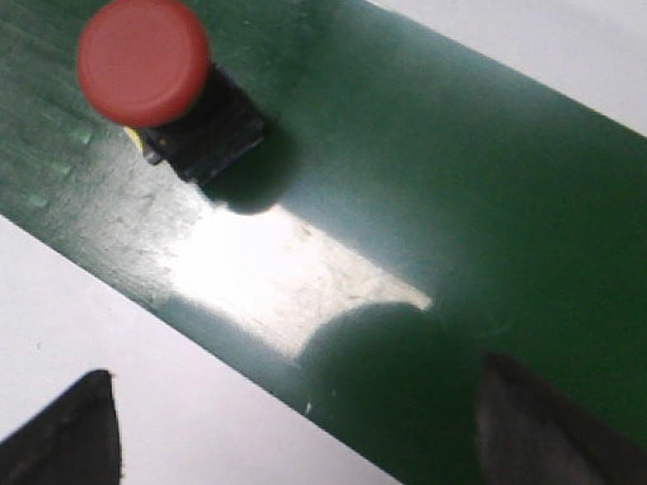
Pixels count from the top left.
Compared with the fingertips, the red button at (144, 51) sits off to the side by 4.3 centimeters to the left.
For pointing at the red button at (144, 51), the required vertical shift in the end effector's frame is up.
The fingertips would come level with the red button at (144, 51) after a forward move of 7.9 centimeters.
